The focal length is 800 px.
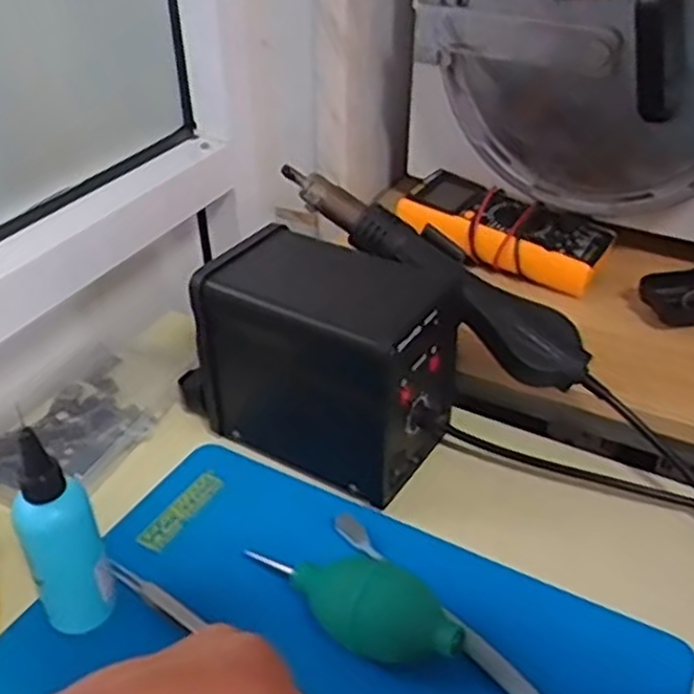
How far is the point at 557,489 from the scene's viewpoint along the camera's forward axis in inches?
21.80

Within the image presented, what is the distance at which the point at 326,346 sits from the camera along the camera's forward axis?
1.594ft

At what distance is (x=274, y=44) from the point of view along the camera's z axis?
2.216ft

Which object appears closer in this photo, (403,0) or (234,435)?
(234,435)

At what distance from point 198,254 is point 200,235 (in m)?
0.019

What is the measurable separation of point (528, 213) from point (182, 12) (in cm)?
34.1

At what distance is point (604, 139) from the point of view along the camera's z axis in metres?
0.648

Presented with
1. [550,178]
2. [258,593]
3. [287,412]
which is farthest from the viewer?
[550,178]

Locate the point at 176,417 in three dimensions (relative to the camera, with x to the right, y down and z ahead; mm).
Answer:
(-130, 54, 608)

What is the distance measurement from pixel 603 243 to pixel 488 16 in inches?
8.53

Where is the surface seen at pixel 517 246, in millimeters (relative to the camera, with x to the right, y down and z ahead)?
(143, -84, 668)

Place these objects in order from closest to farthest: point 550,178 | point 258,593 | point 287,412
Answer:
point 258,593 < point 287,412 < point 550,178

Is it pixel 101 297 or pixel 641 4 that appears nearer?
pixel 641 4

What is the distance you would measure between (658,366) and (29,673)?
1.528ft

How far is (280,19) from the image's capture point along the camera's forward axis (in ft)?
2.154

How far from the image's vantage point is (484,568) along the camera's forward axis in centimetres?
49.4

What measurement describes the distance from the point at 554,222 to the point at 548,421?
187 mm

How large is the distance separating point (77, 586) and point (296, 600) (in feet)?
0.399

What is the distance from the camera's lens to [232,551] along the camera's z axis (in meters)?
0.501

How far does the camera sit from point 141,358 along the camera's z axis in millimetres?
661

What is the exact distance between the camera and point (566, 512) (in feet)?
1.830

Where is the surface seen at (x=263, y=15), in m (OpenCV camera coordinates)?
(-0.069, -0.276, 0.657)

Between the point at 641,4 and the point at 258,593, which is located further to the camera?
the point at 641,4
